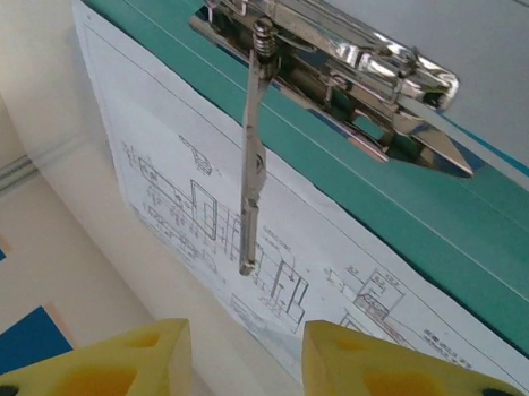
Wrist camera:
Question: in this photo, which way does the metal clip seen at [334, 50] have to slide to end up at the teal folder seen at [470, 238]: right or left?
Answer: Right

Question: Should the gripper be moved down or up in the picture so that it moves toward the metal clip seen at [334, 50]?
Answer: Up

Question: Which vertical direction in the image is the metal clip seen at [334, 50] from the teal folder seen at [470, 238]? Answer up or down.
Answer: Up

